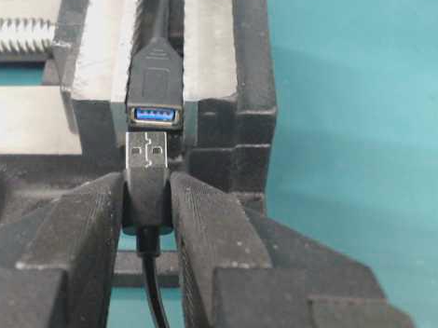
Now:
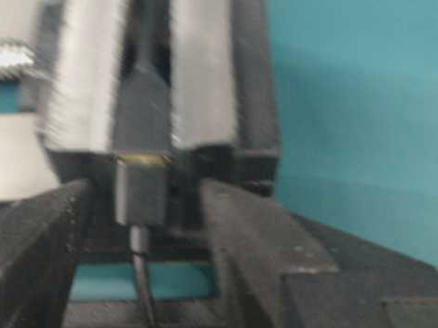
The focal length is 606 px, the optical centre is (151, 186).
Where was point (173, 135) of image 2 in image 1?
[184, 92]
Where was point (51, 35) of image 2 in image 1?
[76, 13]
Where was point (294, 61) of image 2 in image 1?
[292, 60]
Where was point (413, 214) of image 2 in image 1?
[395, 190]
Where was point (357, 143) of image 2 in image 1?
[346, 129]
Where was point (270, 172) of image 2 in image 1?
[268, 134]
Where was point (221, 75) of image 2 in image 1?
[226, 46]
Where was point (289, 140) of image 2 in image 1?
[285, 124]
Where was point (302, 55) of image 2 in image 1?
[299, 54]
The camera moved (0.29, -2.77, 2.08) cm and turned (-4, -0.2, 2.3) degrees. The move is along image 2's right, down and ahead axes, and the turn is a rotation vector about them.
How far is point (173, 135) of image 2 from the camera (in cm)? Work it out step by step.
Same point in image 1: (184, 92)
Lens distortion: small
With the camera's turn undone = (184, 92) rotated by (4, 0.2, -2.3) degrees = (182, 47)
Shift in y = 47 − 135 = -88 px
Pixels from centre = 47 − 186 = -139 px
Depth = (focal length × move down − pixels from centre × move ahead) / shift = (606 × (-2.77) − (-139) × 2.08) / (-88) = (-1678.62 − (-289.12)) / (-88) = -1389.5 / (-88) = 15.8 cm
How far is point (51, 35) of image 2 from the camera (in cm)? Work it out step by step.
Same point in image 1: (76, 13)
Lens distortion: small
With the camera's turn undone = (76, 13) rotated by (4, 0.2, -2.3) degrees = (69, -30)
Shift in y = -30 − 35 = -65 px
Pixels from centre = -30 − 186 = -216 px
Depth = (focal length × move down − pixels from centre × move ahead) / shift = (606 × (-2.77) − (-216) × 2.08) / (-65) = (-1678.62 − (-449.28)) / (-65) = -1229.34 / (-65) = 18.9 cm
